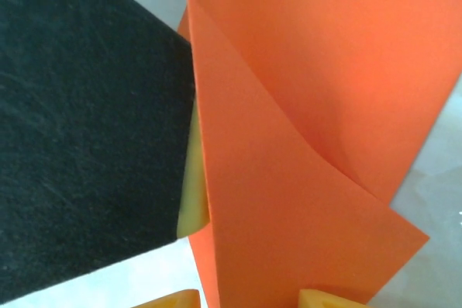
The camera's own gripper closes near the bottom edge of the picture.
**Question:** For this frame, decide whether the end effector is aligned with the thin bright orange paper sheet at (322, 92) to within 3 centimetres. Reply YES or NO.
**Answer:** NO

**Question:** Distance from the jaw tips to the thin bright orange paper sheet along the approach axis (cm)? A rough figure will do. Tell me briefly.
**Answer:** Something like 3 centimetres.

